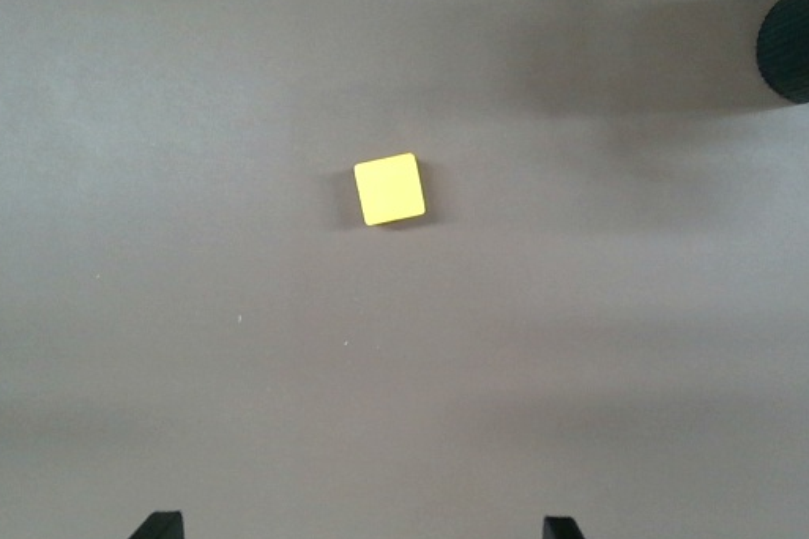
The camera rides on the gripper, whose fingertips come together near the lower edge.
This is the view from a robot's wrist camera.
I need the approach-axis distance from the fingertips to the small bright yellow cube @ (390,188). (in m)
0.338
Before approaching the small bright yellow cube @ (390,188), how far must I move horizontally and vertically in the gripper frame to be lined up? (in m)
left by 0.001; up by 0.118
